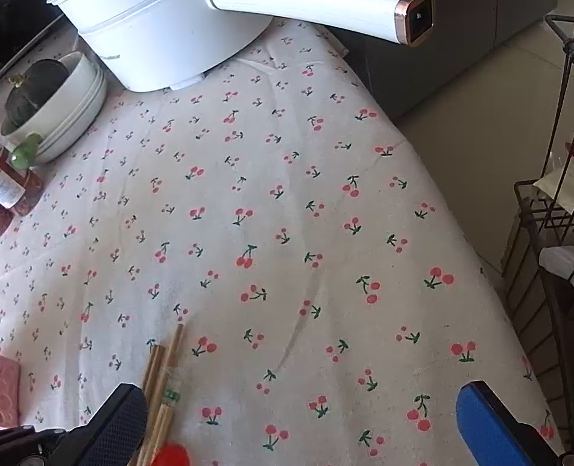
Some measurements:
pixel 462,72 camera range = 0.750 meters
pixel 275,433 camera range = 0.196 meters
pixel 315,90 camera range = 0.342 meters
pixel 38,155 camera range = 0.409 meters
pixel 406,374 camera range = 0.189 meters
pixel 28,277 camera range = 0.349 meters
